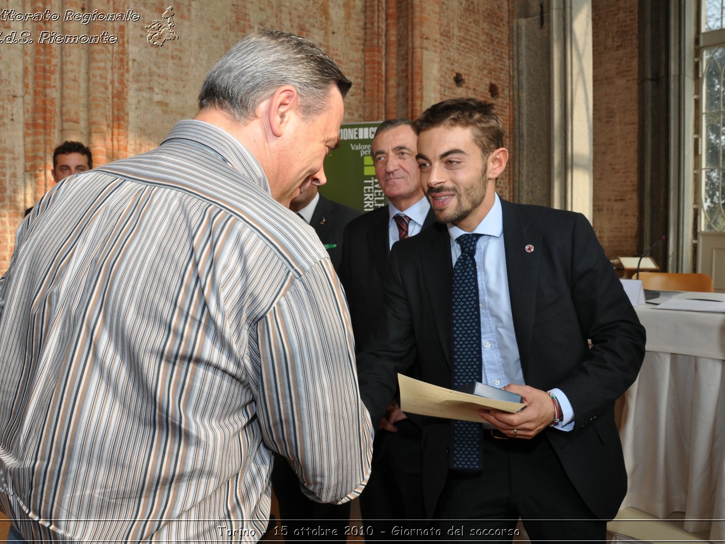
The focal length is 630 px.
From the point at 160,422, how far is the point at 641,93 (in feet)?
47.1

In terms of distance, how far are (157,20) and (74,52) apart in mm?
1163

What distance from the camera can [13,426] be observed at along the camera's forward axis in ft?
3.71

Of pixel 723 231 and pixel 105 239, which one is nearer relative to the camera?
pixel 105 239

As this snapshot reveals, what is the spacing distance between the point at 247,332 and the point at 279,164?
426mm

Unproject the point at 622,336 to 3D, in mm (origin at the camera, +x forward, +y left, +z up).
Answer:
(2065, -861, -215)

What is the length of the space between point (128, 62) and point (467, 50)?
639 cm

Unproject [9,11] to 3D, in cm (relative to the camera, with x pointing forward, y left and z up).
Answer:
(622, 347, 257)

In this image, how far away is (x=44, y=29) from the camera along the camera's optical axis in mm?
6447

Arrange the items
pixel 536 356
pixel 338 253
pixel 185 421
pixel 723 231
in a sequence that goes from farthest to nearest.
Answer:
pixel 723 231 → pixel 338 253 → pixel 536 356 → pixel 185 421

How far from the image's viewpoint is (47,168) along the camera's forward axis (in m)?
6.55

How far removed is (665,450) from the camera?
339cm

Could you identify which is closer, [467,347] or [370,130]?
[467,347]

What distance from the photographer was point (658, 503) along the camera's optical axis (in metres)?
3.39

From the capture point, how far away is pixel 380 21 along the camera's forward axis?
9841 millimetres

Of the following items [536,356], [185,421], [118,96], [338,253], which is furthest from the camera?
[118,96]

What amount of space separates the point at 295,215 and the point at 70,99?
21.3 ft

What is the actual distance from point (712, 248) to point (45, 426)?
14.0 m

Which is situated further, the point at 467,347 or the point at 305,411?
the point at 467,347

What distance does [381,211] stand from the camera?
135 inches

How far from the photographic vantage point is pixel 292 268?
1.05 meters

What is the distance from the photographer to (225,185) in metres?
1.13

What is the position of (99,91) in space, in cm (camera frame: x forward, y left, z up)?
(680, 284, 194)
